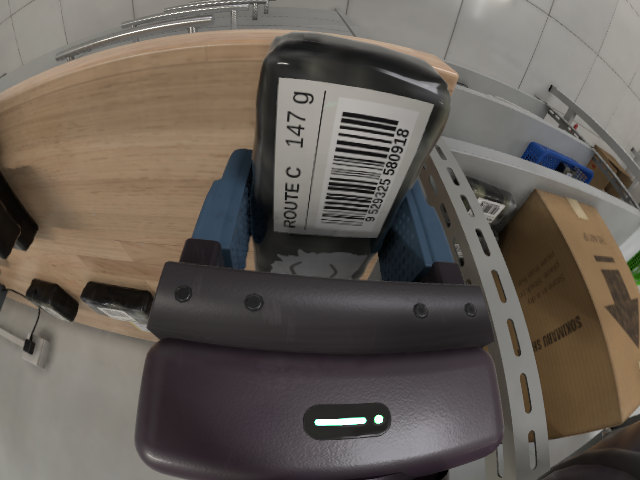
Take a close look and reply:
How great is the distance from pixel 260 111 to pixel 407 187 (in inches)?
2.16

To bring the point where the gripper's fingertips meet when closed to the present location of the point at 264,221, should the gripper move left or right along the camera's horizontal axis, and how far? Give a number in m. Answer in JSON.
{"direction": "left", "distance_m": 0.022}

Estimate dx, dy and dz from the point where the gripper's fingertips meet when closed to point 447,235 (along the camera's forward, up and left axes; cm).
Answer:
(13.0, -2.0, -13.0)

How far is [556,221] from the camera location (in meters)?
0.32

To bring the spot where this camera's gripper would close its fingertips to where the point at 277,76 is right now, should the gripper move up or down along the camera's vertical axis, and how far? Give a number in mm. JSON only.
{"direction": "up", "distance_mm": 17}

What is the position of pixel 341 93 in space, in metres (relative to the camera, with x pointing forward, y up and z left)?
(0.063, 0.038, -0.006)

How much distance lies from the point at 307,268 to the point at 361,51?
94mm

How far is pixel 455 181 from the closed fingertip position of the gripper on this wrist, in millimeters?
302

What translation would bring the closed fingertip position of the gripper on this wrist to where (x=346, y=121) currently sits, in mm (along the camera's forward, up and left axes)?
(-59, 8, -6)

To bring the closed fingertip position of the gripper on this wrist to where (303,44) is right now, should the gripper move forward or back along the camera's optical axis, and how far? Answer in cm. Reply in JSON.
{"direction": "back", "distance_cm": 7.0}

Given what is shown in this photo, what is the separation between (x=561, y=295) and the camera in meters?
0.29

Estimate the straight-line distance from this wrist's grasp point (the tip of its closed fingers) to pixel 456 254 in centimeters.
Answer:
17.5

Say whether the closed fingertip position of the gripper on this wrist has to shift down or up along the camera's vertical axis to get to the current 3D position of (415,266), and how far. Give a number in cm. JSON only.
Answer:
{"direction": "down", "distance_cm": 3.4}

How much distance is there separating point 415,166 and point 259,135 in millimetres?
50

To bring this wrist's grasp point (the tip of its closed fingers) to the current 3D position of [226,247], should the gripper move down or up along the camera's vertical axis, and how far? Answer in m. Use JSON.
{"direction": "down", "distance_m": 0.027}

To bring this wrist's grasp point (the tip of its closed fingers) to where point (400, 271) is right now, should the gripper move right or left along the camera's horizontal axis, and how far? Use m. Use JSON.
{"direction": "right", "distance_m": 0.031}

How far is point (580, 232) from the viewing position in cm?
31.5

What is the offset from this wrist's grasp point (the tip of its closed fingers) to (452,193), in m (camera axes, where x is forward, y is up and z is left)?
(0.133, 0.025, -0.138)

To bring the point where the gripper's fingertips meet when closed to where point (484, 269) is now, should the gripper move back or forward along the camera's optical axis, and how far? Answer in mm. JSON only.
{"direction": "forward", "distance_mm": 76}

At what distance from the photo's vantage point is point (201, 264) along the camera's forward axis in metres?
0.07
